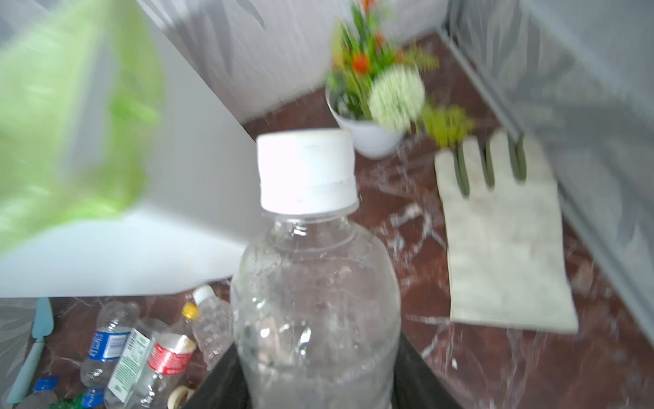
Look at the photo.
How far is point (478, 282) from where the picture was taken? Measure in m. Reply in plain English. Approximately 0.308 m.
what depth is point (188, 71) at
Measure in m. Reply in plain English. I'd estimate 0.267 m.
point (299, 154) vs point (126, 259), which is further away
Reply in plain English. point (126, 259)
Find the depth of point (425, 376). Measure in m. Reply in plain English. It's about 0.066 m away.
